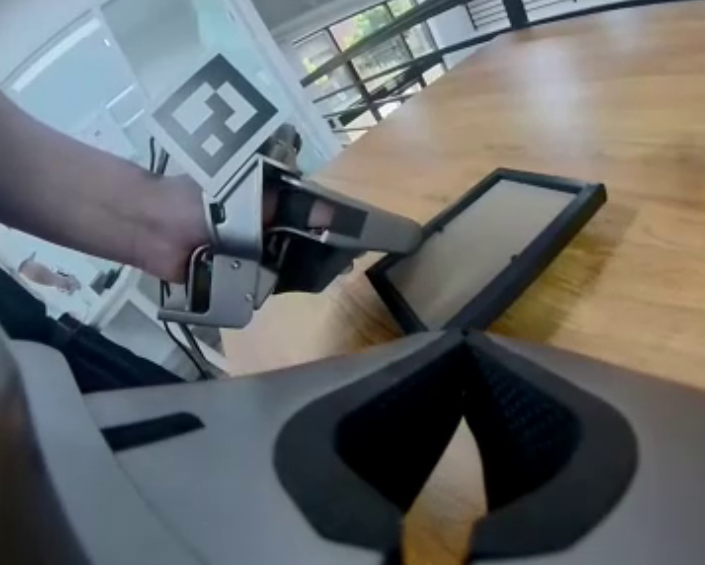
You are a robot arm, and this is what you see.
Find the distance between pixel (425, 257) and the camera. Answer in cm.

20.5 cm

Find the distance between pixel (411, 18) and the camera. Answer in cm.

94.2 cm

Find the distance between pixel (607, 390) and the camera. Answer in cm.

5.9 cm

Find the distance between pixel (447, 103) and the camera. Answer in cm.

45.4 cm

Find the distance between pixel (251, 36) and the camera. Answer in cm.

192.9 cm

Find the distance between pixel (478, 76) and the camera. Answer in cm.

46.3 cm

